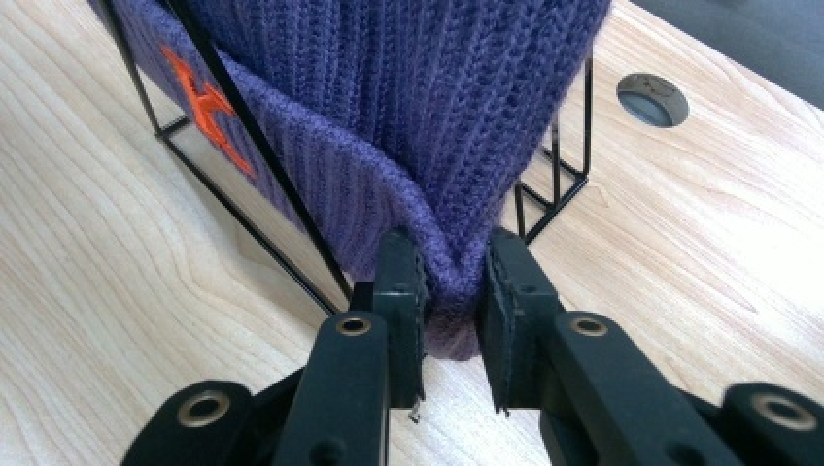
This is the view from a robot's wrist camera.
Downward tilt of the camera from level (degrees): 63 degrees
